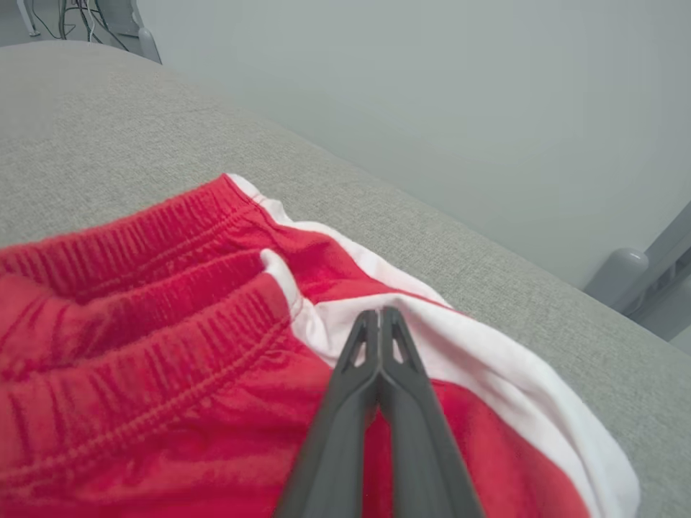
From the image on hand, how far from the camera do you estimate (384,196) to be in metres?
0.26

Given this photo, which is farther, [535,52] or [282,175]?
[535,52]

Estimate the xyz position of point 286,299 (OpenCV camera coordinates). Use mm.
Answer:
(-21, 14, 129)

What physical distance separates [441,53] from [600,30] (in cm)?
15.9

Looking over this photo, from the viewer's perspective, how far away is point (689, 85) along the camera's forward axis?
26.3 centimetres

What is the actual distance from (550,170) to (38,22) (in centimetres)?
151.3

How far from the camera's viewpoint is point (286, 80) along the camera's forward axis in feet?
1.90

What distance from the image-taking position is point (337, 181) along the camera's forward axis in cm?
26.4

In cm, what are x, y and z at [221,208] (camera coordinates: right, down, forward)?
(-5.2, -2.1, 15.4)

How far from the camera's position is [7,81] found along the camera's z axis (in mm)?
331

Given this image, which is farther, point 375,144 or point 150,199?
point 375,144

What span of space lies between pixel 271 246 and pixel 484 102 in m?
0.35

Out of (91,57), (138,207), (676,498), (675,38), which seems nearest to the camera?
(676,498)

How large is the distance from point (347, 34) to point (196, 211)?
42.2 cm

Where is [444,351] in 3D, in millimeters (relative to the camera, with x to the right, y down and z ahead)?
(33, 31, 118)

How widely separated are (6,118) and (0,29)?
4.238 feet

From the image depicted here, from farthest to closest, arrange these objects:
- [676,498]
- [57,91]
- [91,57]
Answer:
[91,57] → [57,91] → [676,498]

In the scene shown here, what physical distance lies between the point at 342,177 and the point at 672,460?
0.807 ft

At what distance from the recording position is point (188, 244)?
14.5 centimetres

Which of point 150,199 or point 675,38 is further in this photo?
point 675,38

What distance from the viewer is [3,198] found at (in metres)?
0.20

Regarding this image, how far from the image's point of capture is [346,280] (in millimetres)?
141

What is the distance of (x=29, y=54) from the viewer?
1.288 feet
